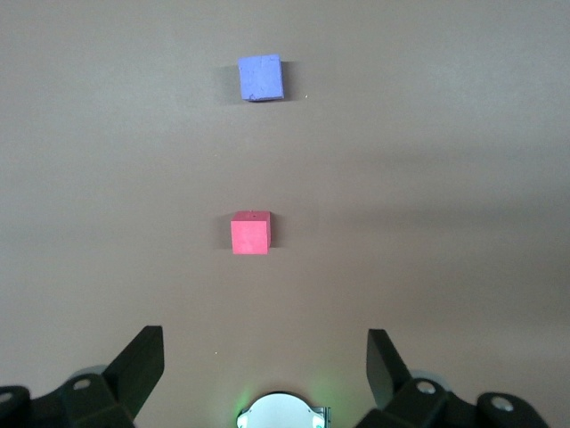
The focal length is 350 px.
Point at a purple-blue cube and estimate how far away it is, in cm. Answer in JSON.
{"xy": [261, 78], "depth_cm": 51.1}
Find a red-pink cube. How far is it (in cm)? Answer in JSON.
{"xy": [250, 233], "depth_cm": 57.9}
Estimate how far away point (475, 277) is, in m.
0.649
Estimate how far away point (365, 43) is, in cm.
54.6
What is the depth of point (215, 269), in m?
0.663
